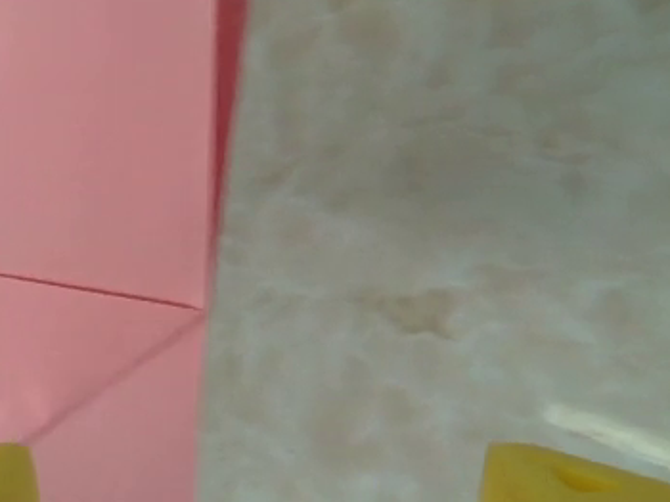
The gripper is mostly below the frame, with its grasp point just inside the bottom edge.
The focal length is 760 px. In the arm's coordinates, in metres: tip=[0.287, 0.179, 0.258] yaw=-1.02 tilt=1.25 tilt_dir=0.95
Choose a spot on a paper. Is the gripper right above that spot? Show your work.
Paper: at (27, 71)
Spot straight below the gripper: right of the image
Error right in the image ≈ -0.043 m
Error up in the image ≈ 0.085 m
Image right, in the arm's axes = (cos(yaw), sin(yaw)) = (cos(-1.02), sin(-1.02)) = (0.523, -0.852)
Image up, in the arm's axes = (-sin(yaw), cos(yaw)) = (0.852, 0.523)
Move = error right * image right + error up * image up = -0.043 * (0.523, -0.852) + 0.085 * (0.852, 0.523) = (0.050, 0.081) m
New position = tip + move = (0.287, 0.179) + (0.050, 0.081) = (0.337, 0.260) m
Length of the move = sqrt(0.050^2 + 0.081^2) = 0.095 m
Lined up (within 0.02 m)? 0.095 >= 0.02, so no
